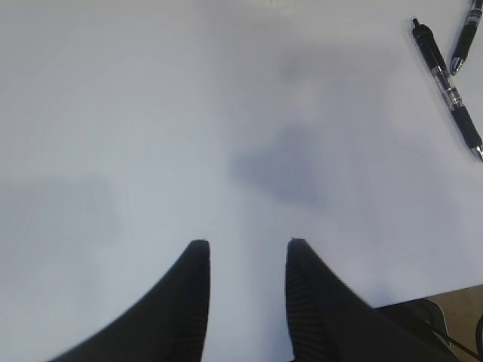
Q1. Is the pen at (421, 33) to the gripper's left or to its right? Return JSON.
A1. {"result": "right"}

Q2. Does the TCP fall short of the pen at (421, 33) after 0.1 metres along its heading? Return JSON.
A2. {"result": true}

